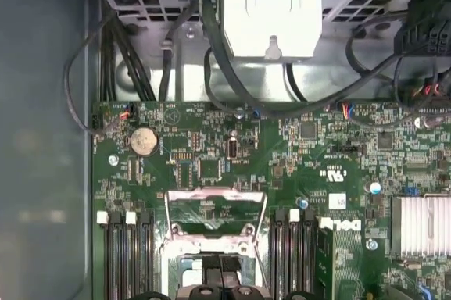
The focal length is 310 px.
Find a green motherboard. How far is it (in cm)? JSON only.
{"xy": [327, 177], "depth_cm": 23.6}
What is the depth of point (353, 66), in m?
0.225
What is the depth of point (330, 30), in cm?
24.9
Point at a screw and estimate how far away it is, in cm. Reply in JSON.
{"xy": [113, 160], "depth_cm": 23.6}
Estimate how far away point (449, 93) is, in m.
0.228
